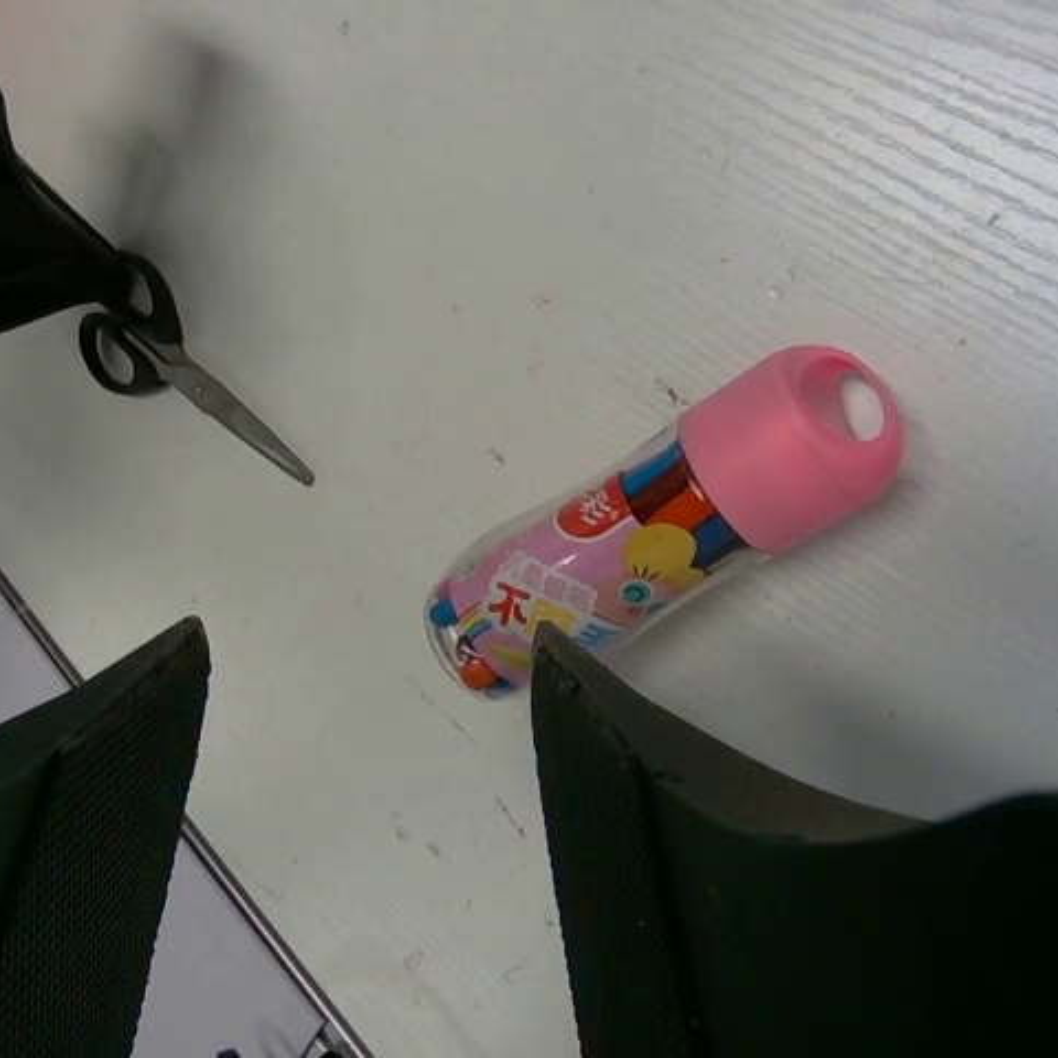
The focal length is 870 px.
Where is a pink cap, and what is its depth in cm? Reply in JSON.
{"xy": [772, 450], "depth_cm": 19.6}
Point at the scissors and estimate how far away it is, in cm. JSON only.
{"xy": [155, 353], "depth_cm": 38.3}
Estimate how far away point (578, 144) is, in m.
0.256
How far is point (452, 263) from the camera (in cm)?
28.8
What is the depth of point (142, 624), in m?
0.429
